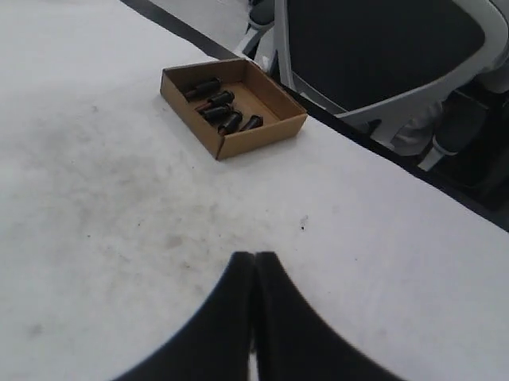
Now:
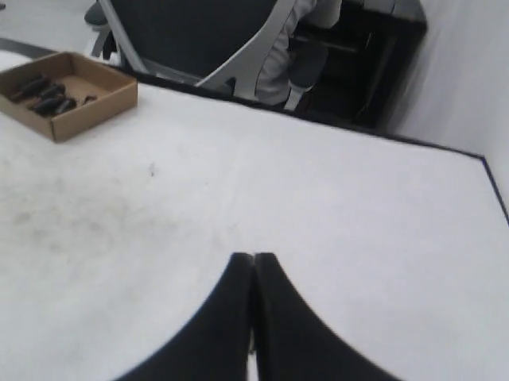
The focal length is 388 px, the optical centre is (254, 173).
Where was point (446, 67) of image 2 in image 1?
out of view
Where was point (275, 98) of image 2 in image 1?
[408, 149]
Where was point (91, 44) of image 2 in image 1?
[245, 41]
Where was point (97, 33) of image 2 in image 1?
[255, 32]
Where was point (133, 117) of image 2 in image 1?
[290, 149]
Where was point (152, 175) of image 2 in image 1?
[302, 228]
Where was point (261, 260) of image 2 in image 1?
on the gripper
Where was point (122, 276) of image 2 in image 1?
hidden
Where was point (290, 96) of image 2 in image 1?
[429, 154]
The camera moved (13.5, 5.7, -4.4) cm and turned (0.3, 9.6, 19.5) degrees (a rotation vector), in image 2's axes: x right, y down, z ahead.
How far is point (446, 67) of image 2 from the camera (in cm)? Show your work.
Match in image 1: out of view, so can't triangulate
Estimated depth ≈ 100.1 cm
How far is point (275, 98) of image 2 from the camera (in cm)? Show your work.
Match in image 1: (408, 149)
Lens distortion: small
With the camera's turn undone = (408, 149) rotated by (-0.3, -9.6, -19.5) degrees = (323, 115)
Shift in x = 323 - 275 = 48 px
Pixels from centre = 323 - 254 = 69 px
Depth = (focal length · move right - pixels from centre · move ahead) / shift = (388 · 13.5 - 69 · (-4.4)) / 48 = (5238 - (-303.6)) / 48 = 5541.6 / 48 = 115.5 cm
